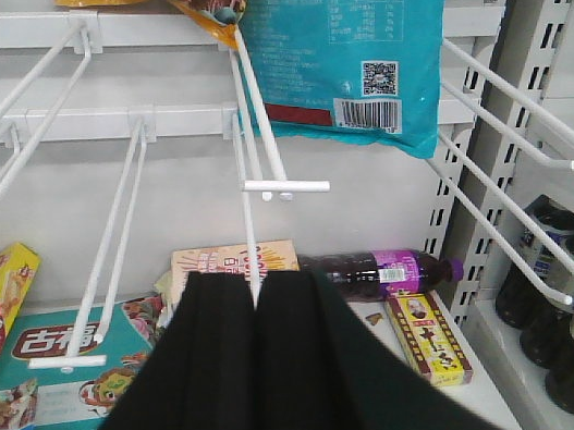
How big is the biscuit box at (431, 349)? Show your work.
Real size ≈ 11.9 cm
Opposite edges: (405, 295), (449, 384)
Apparent size = √((449 − 405)² + (384 − 295)²) = 99 px
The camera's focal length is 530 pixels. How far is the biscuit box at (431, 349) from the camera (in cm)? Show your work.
Depth = focal length × real size ÷ apparent size = 530 × 11.9 ÷ 99 = 63.7 cm
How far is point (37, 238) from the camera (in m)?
0.64
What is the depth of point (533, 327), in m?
0.66
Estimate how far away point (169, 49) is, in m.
0.53
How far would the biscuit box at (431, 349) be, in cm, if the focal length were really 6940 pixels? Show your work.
Depth = focal length × real size ÷ apparent size = 6940 × 11.9 ÷ 99 = 834.2 cm
